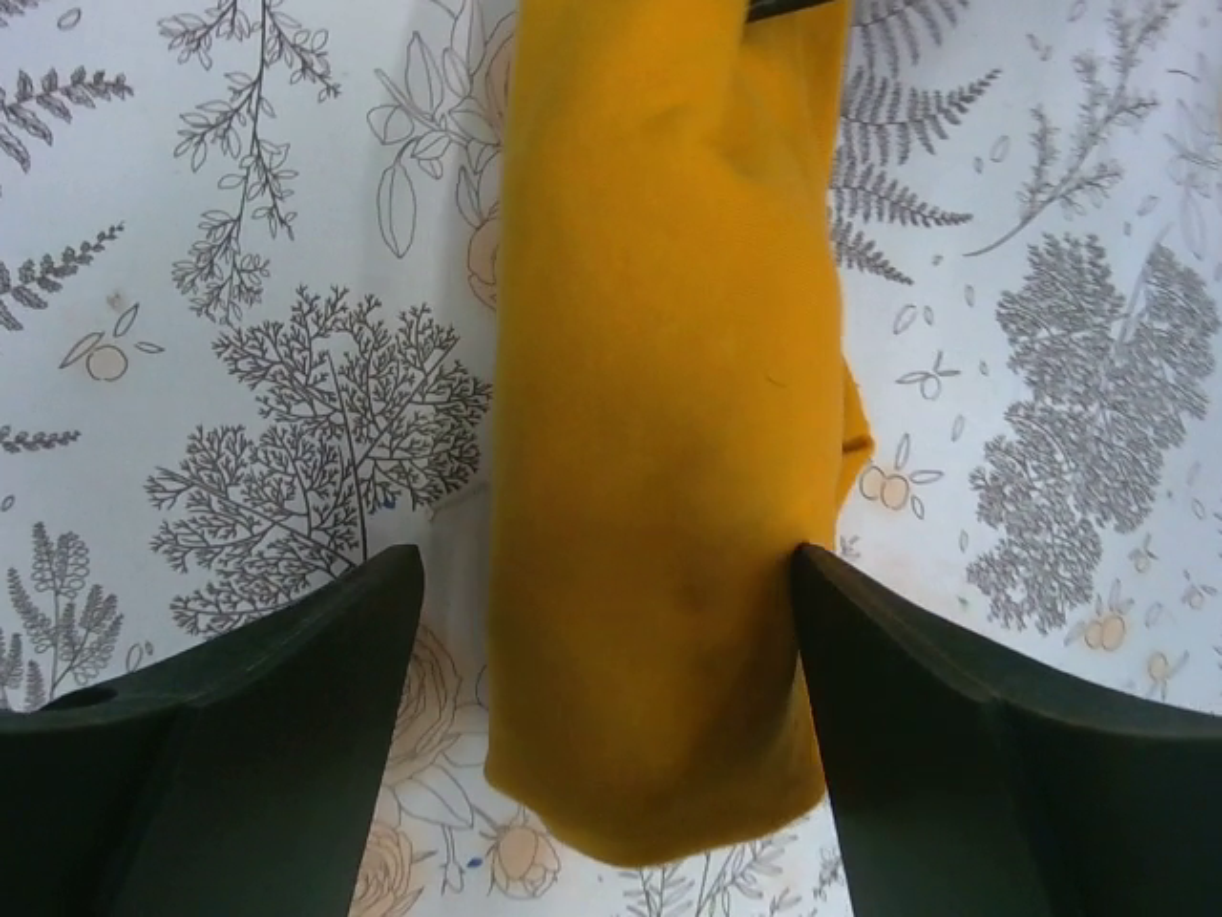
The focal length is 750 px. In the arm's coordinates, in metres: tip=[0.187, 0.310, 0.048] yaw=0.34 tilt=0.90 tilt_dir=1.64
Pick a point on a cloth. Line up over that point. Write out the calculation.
Cloth: at (680, 434)
Going straight down, the gripper lands at: (604, 563)
Offset right in the picture ≈ 0.006 m
Offset up in the picture ≈ 0.026 m
Picture right, in the arm's axes = (cos(yaw), sin(yaw)) = (cos(0.34), sin(0.34)) = (0.943, 0.333)
Picture up, in the arm's axes = (-sin(yaw), cos(yaw)) = (-0.333, 0.943)
Move = offset right · picture right + offset up · picture up = 0.006 · (0.943, 0.333) + 0.026 · (-0.333, 0.943) = (-0.003, 0.027) m
Target = tip + move = (0.187, 0.310) + (-0.003, 0.027) = (0.184, 0.337) m
Distance to move = √((-0.003)² + 0.027²) = 0.027 m
Lined up before moving (within 0.02 m)? 0.027 ≥ 0.02, so no
